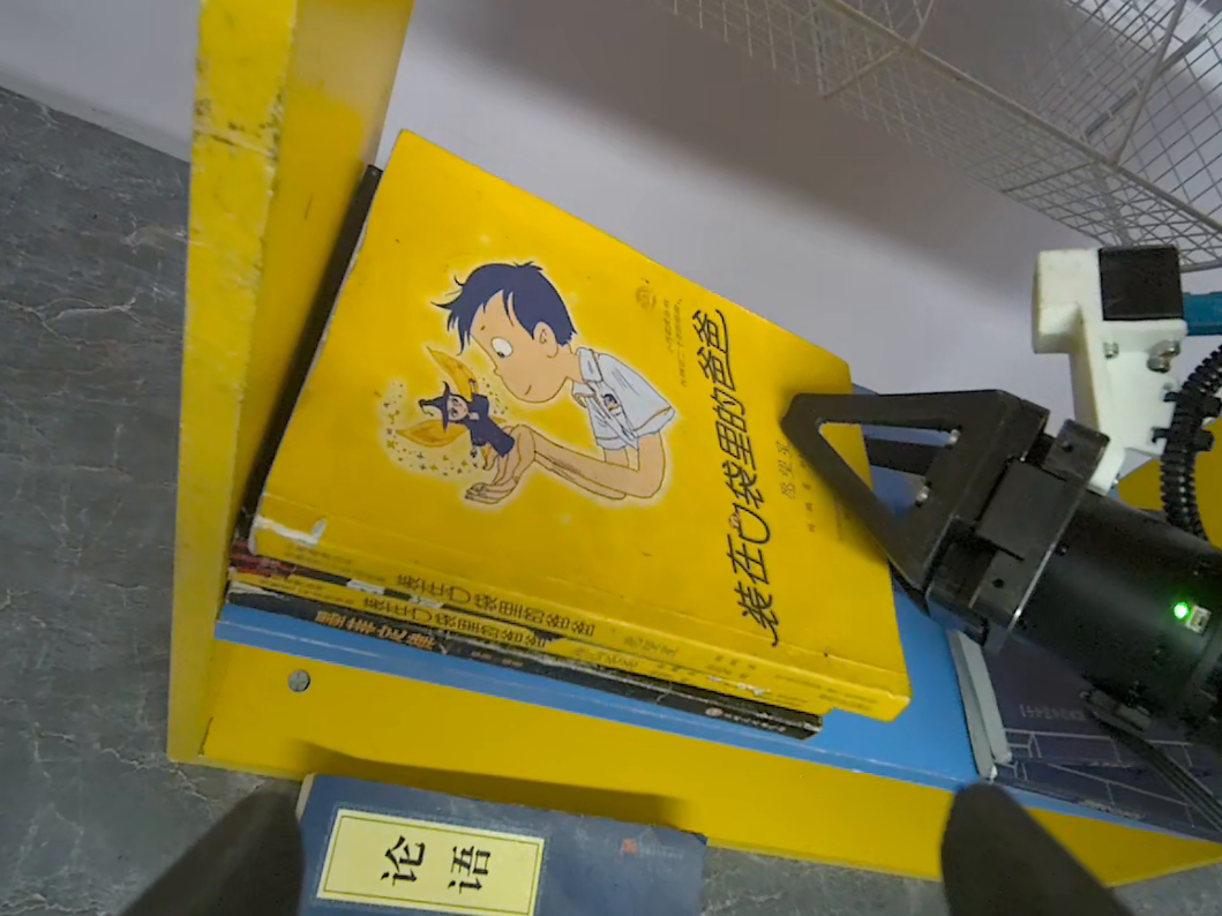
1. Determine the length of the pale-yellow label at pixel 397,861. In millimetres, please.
about 93 mm
